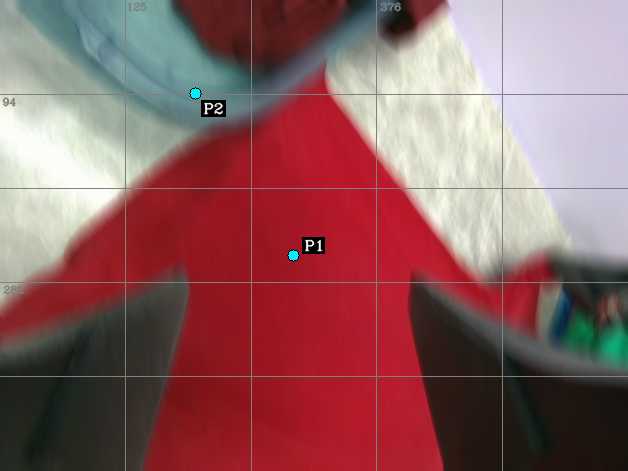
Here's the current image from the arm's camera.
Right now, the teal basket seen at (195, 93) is 13cm from the gripper tips.
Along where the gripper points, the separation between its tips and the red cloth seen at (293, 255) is 13cm.
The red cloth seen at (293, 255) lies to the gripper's left.
